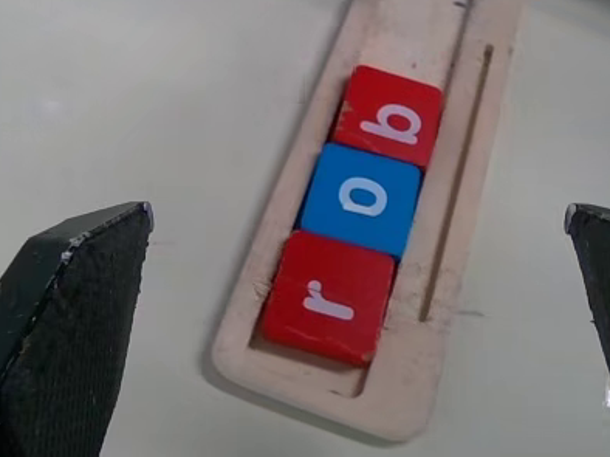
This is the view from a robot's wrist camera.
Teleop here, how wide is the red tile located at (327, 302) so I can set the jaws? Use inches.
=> The red tile located at (327, 302): about 1.1 inches.
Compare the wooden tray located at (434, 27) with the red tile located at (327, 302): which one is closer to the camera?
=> The red tile is nearer the lens.
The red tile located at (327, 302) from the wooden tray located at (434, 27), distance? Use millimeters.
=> roughly 107 millimeters
